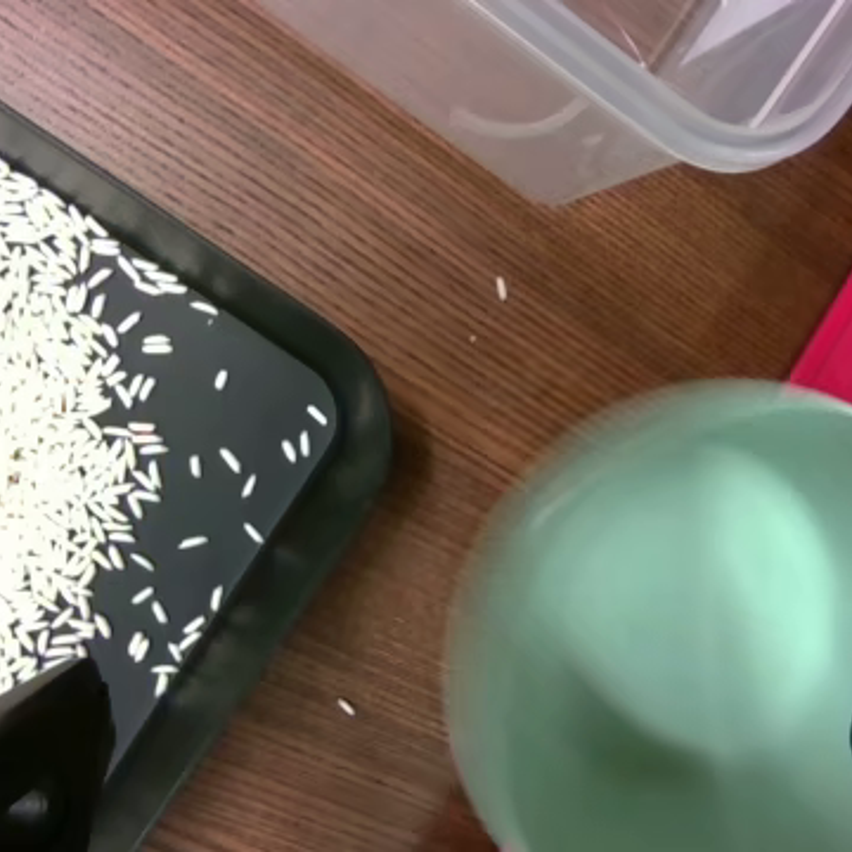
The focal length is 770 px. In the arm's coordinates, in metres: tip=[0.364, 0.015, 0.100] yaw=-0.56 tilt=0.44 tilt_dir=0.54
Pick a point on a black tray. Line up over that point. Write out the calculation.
Black tray: at (169, 730)
Going straight down, the gripper lands at: (396, 526)
Gap right in the image ≈ -0.058 m
Gap up in the image ≈ -0.051 m
Image right, in the arm's axes = (cos(yaw), sin(yaw)) = (cos(-0.56), sin(-0.56)) = (0.847, -0.531)
Image up, in the arm's axes = (-sin(yaw), cos(yaw)) = (0.531, 0.847)
Move = gap right * image right + gap up * image up = -0.058 * (0.847, -0.531) + (-0.051) * (0.531, 0.847) = (-0.076, -0.012) m
New position = tip + move = (0.364, 0.015) + (-0.076, -0.012) = (0.288, 0.003) m
Distance to move = sqrt((-0.076)^2 + (-0.012)^2) = 0.077 m
Lined up to begin with (within 0.02 m)? 0.077 >= 0.02, so no
